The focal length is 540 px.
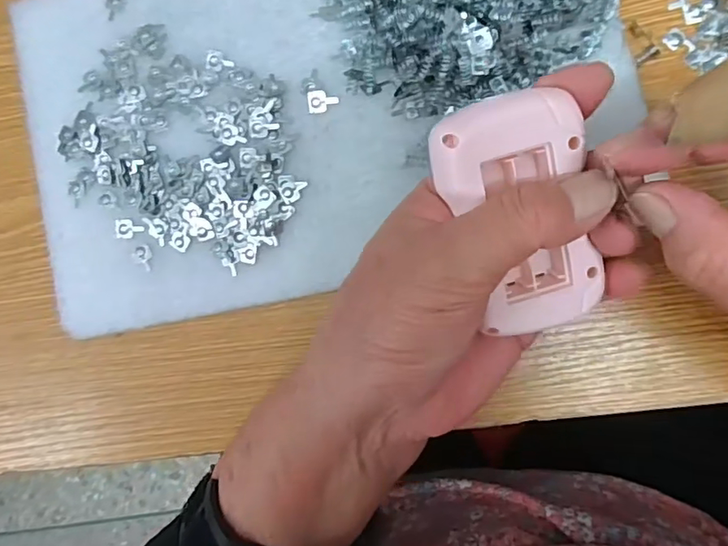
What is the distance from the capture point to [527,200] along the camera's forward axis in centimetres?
16.6

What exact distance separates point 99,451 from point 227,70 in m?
0.217

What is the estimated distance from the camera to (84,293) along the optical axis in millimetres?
290

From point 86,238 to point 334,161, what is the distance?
0.456 feet

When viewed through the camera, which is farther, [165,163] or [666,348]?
[165,163]

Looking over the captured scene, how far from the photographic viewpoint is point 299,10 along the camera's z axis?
27.2 centimetres

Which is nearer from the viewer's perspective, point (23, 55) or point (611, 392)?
point (611, 392)

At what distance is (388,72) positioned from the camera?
0.847 ft

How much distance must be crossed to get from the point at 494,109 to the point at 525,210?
1.48 inches

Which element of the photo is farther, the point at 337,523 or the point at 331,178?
the point at 331,178

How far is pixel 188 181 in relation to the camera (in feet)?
0.910

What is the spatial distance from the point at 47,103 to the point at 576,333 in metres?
0.298

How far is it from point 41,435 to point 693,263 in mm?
326

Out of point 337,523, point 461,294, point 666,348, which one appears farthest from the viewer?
point 666,348

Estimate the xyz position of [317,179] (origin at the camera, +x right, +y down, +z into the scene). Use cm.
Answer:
(-2.3, -4.6, 26.9)

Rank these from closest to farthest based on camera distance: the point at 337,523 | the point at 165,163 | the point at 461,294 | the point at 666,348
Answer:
the point at 461,294 → the point at 337,523 → the point at 666,348 → the point at 165,163

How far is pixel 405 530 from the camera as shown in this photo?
335 mm

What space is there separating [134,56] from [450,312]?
22.5cm

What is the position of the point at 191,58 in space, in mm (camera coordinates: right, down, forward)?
(-89, -111, 281)

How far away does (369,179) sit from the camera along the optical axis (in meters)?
0.267

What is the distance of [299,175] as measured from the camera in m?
0.270

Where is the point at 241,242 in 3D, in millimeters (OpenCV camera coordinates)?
(-61, -15, 272)

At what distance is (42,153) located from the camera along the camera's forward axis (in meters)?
0.290
